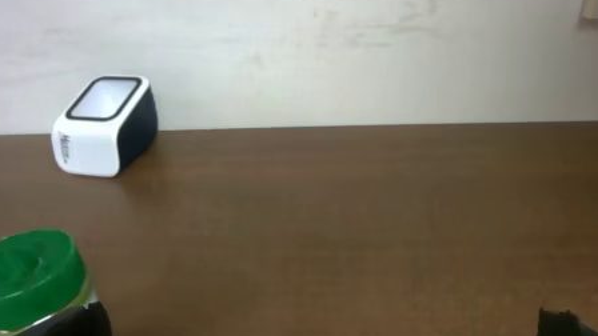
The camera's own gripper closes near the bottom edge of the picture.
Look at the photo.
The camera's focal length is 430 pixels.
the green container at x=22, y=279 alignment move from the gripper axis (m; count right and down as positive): -0.164, 0.084
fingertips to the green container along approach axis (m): 0.124
